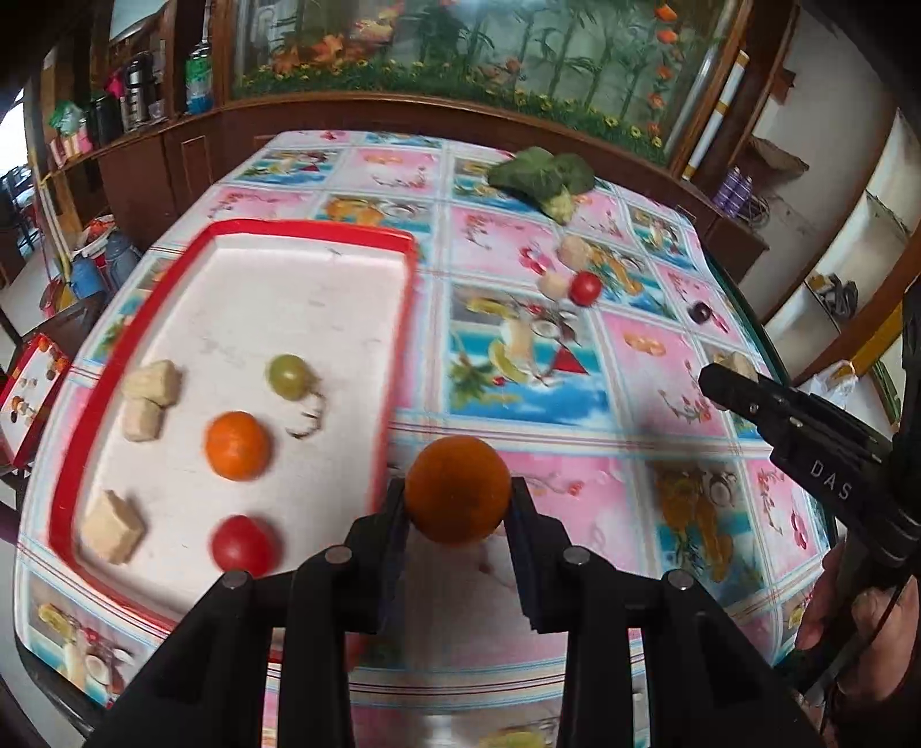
[request] Relative to the green grape at pixel (292,380), is the camera's pointing error a leftward one?
Options: yes | no
[reply] no
[request] In the camera view, does sliding the green grape at pixel (292,380) away from the orange fruit at pixel (459,484) mean moving it left or right?
Options: right | left
[reply] left
[request] If the green grape at pixel (292,380) were put where the orange fruit at pixel (459,484) is and the orange fruit at pixel (459,484) where the green grape at pixel (292,380) is, would the orange fruit at pixel (459,484) be moving toward the camera?
Options: yes | no
[reply] no
[request] If the camera may only move in a straight line, which of the orange fruit at pixel (459,484) or the green grape at pixel (292,380) is the longer trip to bump?
Options: the green grape | the orange fruit
[reply] the green grape
